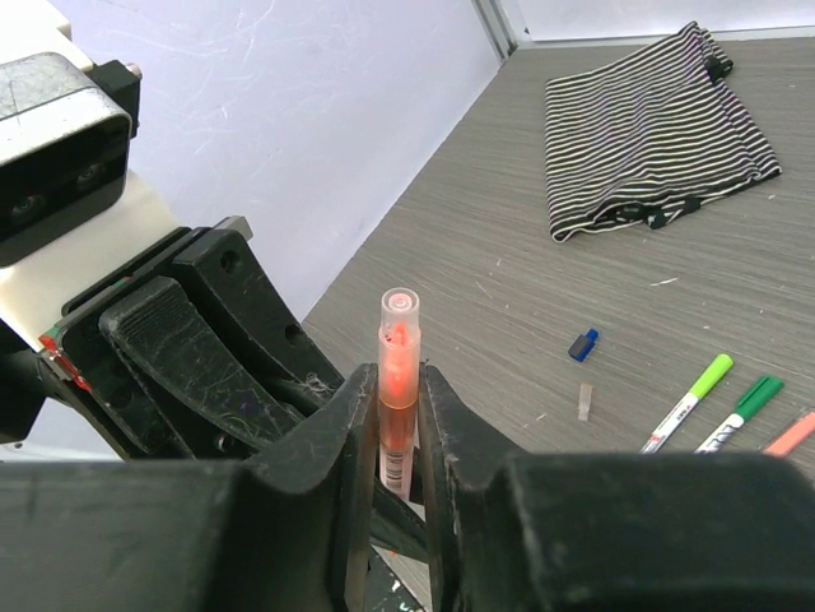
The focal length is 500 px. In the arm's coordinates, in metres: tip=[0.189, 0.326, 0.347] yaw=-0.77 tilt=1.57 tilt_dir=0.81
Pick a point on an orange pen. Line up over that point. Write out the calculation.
Orange pen: pixel (400, 334)
Going straight down, the gripper lands at: (628, 580)
Error right in the image ~ 0.021 m, ignoring height (the point only appears left of the landing spot because of the viewpoint)
Error up in the image ~ -0.013 m, ignoring height (the point only appears above the landing spot because of the viewpoint)
Image right, in the arm's axes = (cos(yaw), sin(yaw)) = (cos(-0.77), sin(-0.77)) = (0.718, -0.696)
Image up, in the arm's axes = (-sin(yaw), cos(yaw)) = (0.696, 0.718)
Move = error right * image right + error up * image up = 0.021 * (0.718, -0.696) + (-0.013) * (0.696, 0.718) = (0.006, -0.024) m
Goal = tip + move = (0.189, 0.326) + (0.006, -0.024) = (0.195, 0.302) m
Distance to move = sqrt(0.006**2 + (-0.024)**2) = 0.025 m
Already lined up (within 0.02 m)? 0.025 >= 0.02, so no
